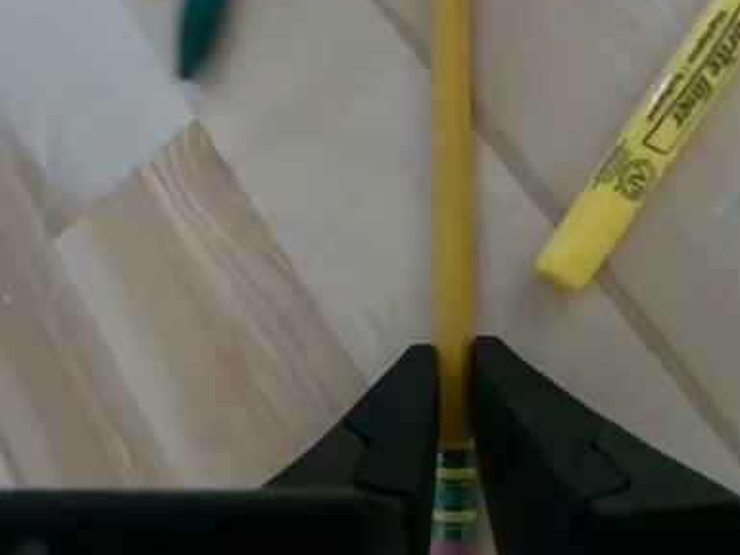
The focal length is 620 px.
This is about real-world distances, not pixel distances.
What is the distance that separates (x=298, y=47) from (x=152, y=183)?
1.49 inches

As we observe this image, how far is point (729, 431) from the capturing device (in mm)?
90

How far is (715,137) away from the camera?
0.091 metres

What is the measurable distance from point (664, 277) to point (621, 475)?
1.67 inches

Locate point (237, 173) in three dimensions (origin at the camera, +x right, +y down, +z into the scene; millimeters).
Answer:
(-24, -19, 116)

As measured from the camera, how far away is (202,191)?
0.118m

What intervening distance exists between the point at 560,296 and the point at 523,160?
0.023 metres

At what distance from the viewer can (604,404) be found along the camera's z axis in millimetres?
95

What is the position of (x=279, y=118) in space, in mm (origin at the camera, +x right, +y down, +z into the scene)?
(-16, -29, 114)

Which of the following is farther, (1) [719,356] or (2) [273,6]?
(2) [273,6]

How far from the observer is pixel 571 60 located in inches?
3.87

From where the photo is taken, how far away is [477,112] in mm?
101

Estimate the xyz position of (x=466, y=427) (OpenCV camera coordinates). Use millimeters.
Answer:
(15, 24, 98)

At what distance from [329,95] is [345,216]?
22mm

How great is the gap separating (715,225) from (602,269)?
18mm

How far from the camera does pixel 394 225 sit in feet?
0.355

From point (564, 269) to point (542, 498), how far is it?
0.119 ft

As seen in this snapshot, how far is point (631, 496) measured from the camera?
5.7 cm

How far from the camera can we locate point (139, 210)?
0.122m

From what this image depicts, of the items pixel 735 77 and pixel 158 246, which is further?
pixel 158 246

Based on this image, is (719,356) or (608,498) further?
(719,356)

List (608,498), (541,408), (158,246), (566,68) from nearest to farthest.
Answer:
(608,498), (541,408), (566,68), (158,246)

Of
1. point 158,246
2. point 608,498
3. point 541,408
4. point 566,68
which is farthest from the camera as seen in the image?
point 158,246
